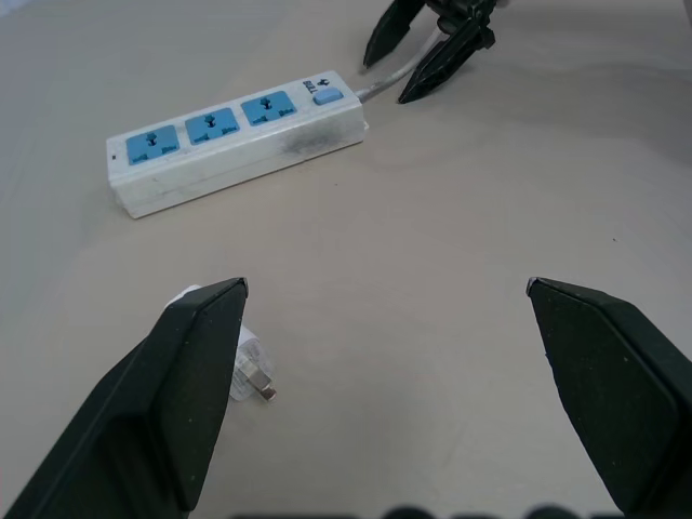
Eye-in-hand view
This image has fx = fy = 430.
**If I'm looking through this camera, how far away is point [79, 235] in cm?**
Roughly 28.7cm.

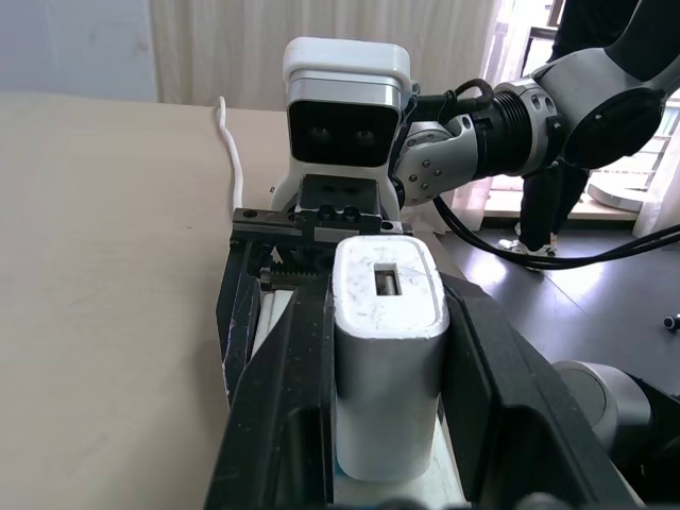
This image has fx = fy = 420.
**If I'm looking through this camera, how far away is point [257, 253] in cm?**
Roughly 17.8cm.

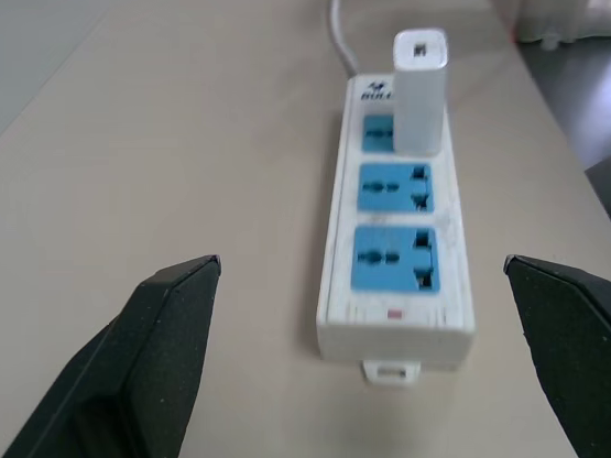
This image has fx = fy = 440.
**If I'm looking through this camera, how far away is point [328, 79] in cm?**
Roughly 32.6cm.

